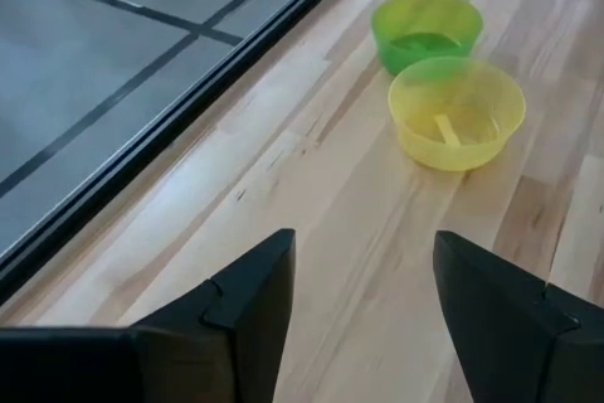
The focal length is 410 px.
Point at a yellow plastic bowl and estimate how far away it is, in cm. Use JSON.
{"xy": [456, 100], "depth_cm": 41.2}
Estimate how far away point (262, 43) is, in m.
0.492
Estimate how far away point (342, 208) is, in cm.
35.7
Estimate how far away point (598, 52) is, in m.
0.448
